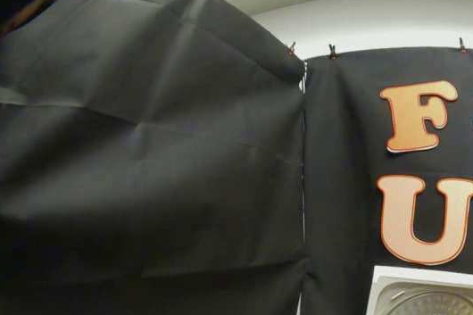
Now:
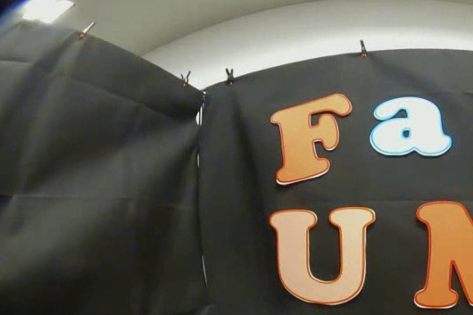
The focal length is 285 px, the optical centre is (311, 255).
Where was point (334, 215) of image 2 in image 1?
[441, 184]
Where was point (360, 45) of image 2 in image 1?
[459, 42]
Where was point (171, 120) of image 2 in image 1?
[281, 82]
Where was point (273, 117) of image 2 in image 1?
[383, 92]
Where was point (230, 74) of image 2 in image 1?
[333, 50]
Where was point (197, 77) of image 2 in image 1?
[300, 48]
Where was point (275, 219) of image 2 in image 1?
[383, 182]
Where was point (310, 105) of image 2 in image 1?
[419, 87]
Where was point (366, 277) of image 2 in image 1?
[465, 242]
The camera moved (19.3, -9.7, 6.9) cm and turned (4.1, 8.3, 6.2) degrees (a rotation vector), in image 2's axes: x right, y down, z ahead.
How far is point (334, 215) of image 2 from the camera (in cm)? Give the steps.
In image 1: (441, 184)
Lens distortion: too large to triangulate
Depth ≈ 79.1 cm
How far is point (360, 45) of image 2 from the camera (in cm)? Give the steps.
In image 1: (459, 42)
Lens distortion: too large to triangulate
Depth ≈ 78.2 cm
